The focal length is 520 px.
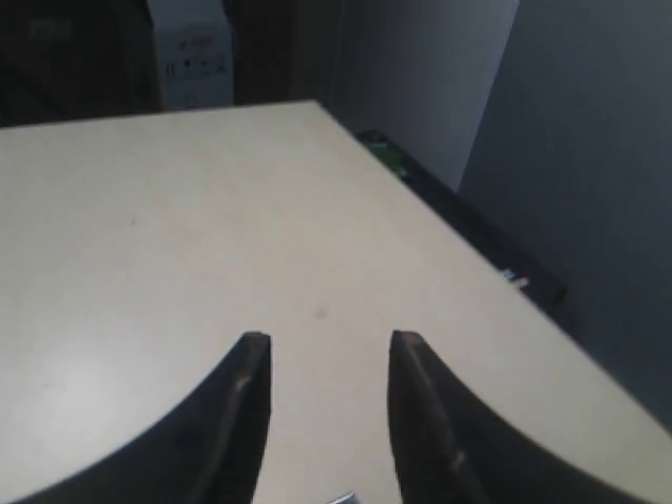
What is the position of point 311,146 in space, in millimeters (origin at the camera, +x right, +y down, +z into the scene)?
(-31, -114, 697)

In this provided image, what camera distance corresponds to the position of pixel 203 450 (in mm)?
71

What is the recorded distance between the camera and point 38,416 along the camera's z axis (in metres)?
0.344

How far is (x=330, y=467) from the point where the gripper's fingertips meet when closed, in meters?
0.256

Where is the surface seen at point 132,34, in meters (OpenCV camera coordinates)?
(-0.577, -0.563, 1.494)

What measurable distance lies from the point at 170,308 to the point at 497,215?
698 mm

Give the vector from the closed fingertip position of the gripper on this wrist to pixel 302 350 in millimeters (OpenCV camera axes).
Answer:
(-25, 64, 297)

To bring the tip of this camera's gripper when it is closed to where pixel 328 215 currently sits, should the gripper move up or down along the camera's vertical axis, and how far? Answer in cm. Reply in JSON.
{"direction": "up", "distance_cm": 4.8}

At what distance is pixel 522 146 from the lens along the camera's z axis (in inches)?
34.66

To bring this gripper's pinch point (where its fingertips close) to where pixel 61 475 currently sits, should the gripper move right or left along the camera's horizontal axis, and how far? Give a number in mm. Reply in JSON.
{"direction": "left", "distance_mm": 165}

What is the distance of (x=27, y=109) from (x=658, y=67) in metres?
1.449

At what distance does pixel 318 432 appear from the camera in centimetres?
36.2

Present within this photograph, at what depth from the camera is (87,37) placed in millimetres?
1590

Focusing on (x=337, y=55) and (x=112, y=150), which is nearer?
(x=112, y=150)

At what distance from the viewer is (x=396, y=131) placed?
1.244 metres

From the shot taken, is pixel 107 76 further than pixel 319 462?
Yes

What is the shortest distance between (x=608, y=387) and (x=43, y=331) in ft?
1.483

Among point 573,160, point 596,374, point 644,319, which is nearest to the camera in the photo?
point 596,374

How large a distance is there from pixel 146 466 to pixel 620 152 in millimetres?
786

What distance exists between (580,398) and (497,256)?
48.3 cm

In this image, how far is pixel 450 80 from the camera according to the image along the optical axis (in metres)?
1.022

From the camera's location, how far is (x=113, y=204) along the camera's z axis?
0.537 metres

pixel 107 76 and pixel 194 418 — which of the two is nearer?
pixel 194 418

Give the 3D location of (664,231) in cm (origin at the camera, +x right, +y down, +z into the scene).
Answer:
(43.0, 0.1, 68.3)

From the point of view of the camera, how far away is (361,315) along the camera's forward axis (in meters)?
0.457

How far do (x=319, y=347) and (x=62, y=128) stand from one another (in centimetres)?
44.9

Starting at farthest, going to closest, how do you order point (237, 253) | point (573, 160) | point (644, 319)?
point (573, 160), point (644, 319), point (237, 253)
